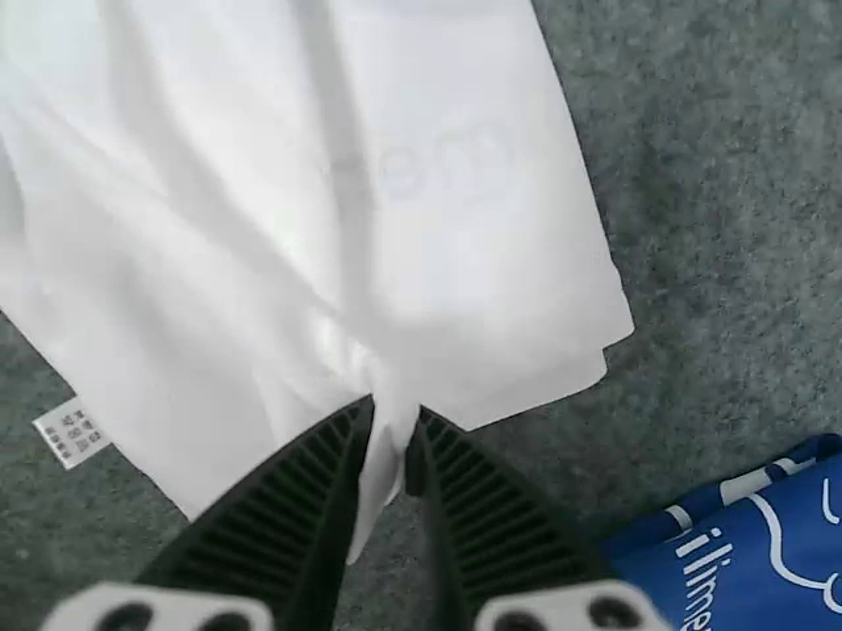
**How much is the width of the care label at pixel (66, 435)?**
0.013 m

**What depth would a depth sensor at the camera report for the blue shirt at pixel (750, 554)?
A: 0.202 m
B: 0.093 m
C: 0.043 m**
A

